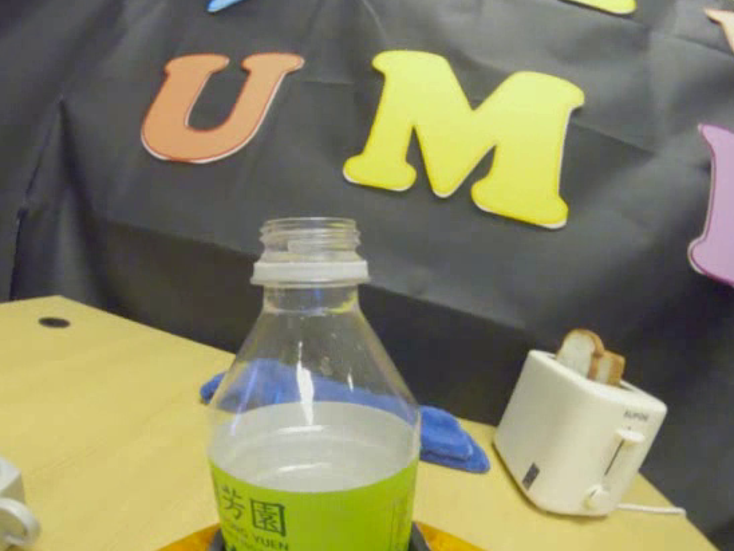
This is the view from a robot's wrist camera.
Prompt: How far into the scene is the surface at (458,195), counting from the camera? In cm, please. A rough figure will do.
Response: Approx. 66 centimeters

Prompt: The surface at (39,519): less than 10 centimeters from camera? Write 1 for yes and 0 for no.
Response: 0

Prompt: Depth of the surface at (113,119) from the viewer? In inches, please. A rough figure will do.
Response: Approx. 34 inches

